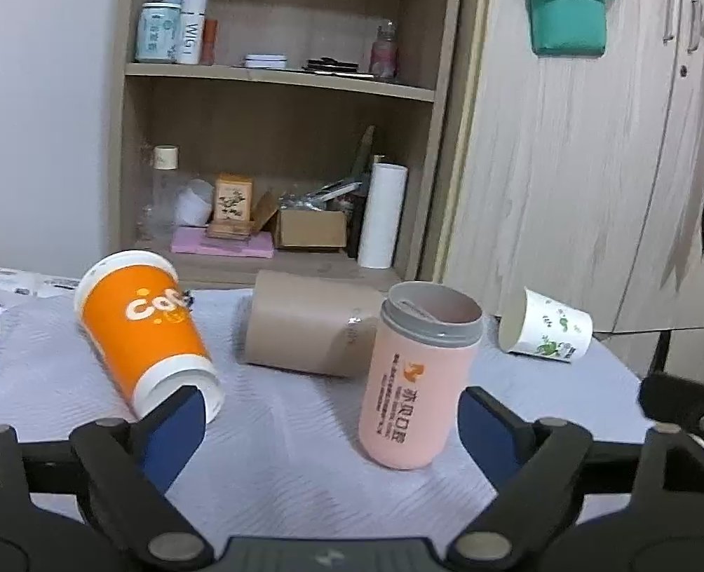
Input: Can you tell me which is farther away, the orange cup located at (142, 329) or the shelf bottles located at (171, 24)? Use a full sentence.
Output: Checking the orange cup located at (142, 329) against the shelf bottles located at (171, 24), the farther from the camera turns out to be the shelf bottles.
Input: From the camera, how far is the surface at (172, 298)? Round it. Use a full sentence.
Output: In this image, the depth of the surface at (172, 298) is roughly 36 cm.
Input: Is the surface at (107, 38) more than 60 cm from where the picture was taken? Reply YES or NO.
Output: YES
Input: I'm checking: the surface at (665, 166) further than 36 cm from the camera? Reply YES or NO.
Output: YES
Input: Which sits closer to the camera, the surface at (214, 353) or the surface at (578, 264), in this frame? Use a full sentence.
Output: In the depth comparison of the surface at (214, 353) and the surface at (578, 264), the closer one is the surface at (214, 353).
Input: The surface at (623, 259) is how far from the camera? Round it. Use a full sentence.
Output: Along the camera's viewing axis, the surface at (623, 259) is 84 cm out.
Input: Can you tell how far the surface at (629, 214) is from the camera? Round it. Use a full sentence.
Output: The estimated depth of the surface at (629, 214) from the camera is 80 cm.
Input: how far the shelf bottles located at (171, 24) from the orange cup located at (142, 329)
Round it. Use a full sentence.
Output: From the shelf bottles located at (171, 24) to the orange cup located at (142, 329) it is 53 cm.
